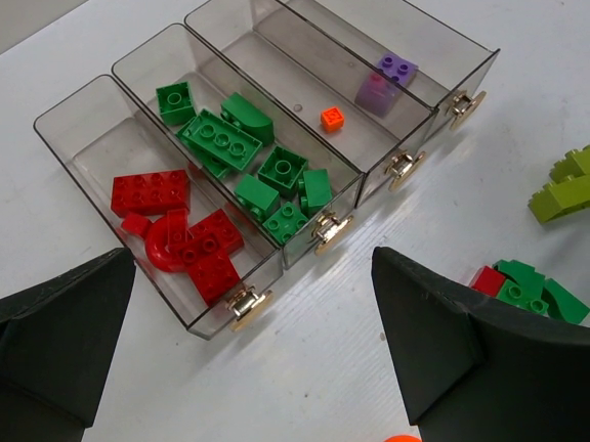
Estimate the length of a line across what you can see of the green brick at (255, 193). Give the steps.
Actual size ≈ 3.5 cm
Opposite edges: (242, 180), (273, 211)
Apparent size = √((273 − 242)² + (211 − 180)²) = 44 px
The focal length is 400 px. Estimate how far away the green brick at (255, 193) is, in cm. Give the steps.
Depth = focal length × actual size ÷ apparent size = 400 × 3.5 ÷ 44 = 31.8 cm
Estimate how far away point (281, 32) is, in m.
0.39
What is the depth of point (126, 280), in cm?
14.5
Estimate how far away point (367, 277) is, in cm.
31.7
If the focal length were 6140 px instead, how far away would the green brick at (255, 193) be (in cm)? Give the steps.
Depth = focal length × actual size ÷ apparent size = 6140 × 3.5 ÷ 44 = 488.4 cm
